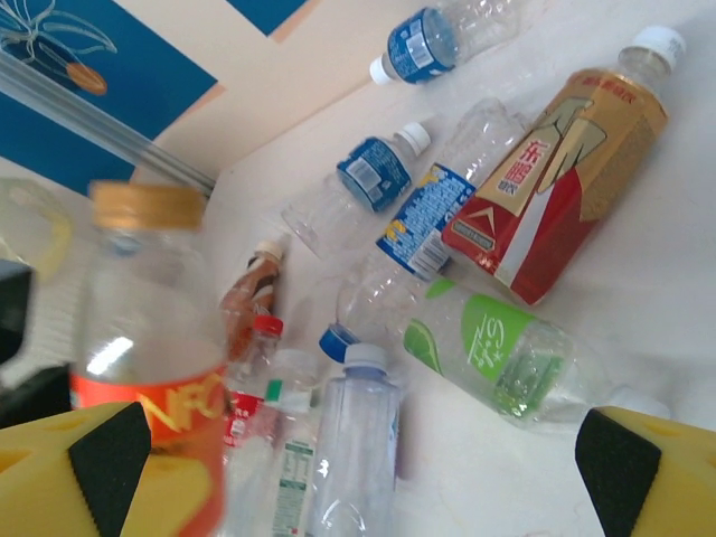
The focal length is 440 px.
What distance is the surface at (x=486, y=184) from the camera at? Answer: The camera is 27.8 cm from the surface at (x=486, y=184).
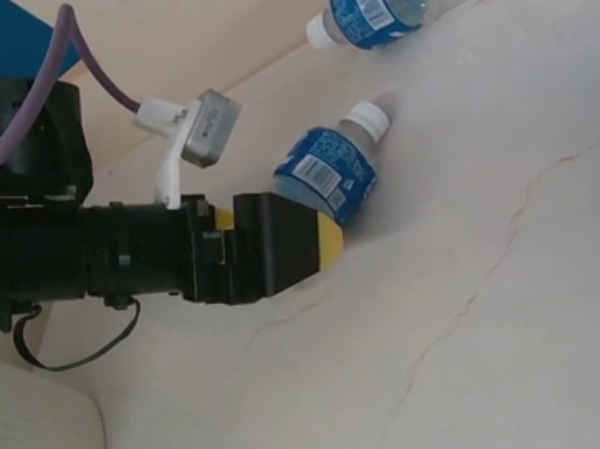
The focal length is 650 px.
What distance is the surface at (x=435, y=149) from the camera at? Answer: The camera is 44.7 cm from the surface at (x=435, y=149).
